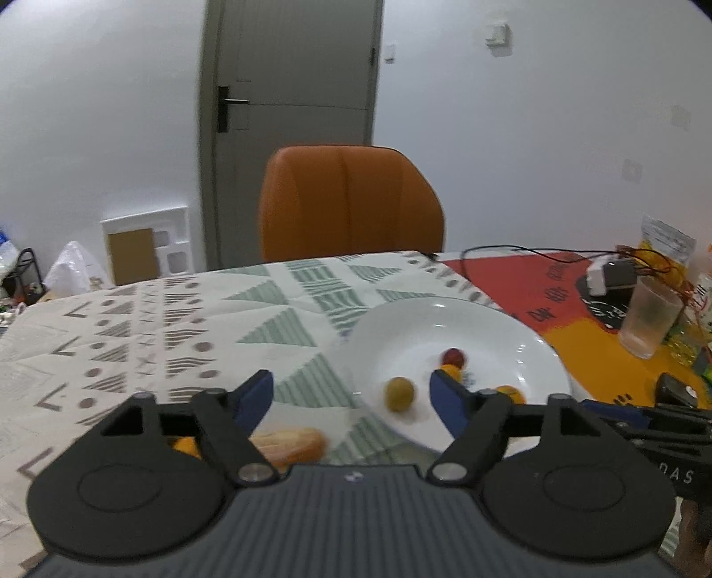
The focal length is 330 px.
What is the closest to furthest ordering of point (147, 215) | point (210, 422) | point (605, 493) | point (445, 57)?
point (605, 493) → point (210, 422) → point (445, 57) → point (147, 215)

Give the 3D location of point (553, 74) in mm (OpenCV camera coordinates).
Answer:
(564, -627, 644)

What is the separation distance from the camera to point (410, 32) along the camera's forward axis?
45.00 inches

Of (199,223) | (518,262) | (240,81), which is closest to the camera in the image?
(518,262)

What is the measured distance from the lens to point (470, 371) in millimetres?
305

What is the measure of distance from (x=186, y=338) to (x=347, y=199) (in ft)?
1.845

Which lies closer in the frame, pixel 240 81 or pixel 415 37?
pixel 415 37

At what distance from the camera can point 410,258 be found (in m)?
0.541

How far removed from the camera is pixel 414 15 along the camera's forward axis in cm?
108.3

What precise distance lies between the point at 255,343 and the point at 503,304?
0.345m

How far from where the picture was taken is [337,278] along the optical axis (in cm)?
45.7

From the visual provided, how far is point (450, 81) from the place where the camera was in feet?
3.385

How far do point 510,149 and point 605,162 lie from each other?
34.6cm

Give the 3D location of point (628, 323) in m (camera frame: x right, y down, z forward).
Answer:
(0.405, 0.038, 0.361)

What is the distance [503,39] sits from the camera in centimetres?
73.2

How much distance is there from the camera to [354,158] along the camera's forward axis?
77.2 cm

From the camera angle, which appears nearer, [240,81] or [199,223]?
[240,81]

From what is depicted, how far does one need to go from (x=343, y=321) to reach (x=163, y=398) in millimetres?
205

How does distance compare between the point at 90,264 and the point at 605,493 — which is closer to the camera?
the point at 605,493

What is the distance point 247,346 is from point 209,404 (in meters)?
0.238

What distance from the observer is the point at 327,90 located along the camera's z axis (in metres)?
1.423

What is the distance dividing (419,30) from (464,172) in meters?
0.729

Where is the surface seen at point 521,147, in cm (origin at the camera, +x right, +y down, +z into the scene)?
(51.3, -45.7, 84.4)
